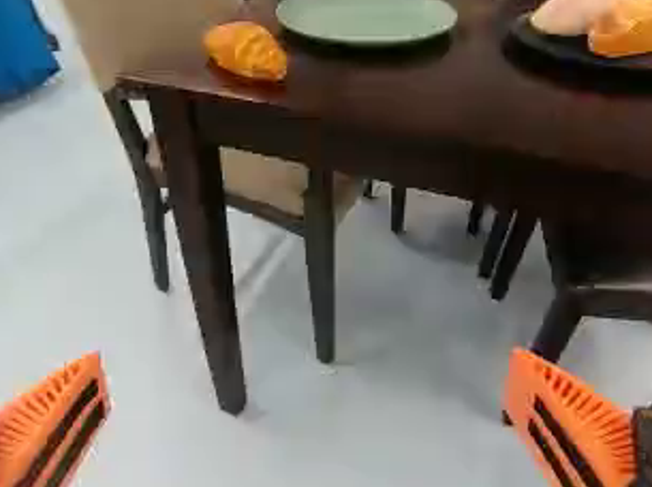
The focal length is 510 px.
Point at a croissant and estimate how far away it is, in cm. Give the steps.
Position in the image: (240, 48)
Opposite edges: (208, 51), (285, 51)
Apparent span = 285 − 208 = 77 px
Physical span ≈ 9.3 cm
Distance from the camera = focal length × physical span ÷ apparent span = 510 × 9.3 ÷ 77 = 61.6 cm
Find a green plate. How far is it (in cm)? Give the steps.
Position in the image: (360, 16)
Opposite edges: (278, 17), (456, 17)
Apparent span = 456 − 278 = 178 px
Physical span ≈ 25.1 cm
Distance from the camera = focal length × physical span ÷ apparent span = 510 × 25.1 ÷ 178 = 71.9 cm
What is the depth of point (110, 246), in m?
1.469
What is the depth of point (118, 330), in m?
1.228
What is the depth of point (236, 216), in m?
1.558
